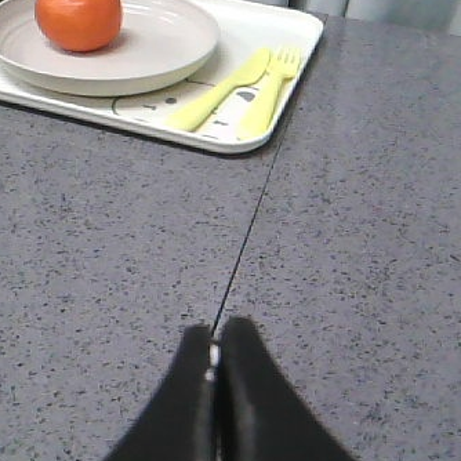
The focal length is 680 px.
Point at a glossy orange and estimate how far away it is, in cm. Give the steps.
Position in the image: (77, 10)
Endpoints: (35, 12), (122, 12)
Apparent size = 122 - 35 = 87 px
True size ~ 7.1 cm
Depth = focal length * true size / apparent size = 680 * 7.1 / 87 = 55.5 cm
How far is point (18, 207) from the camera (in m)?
0.418
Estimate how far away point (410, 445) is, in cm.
30.5
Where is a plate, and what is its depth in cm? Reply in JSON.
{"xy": [167, 37], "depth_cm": 63.1}
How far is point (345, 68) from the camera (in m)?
0.616
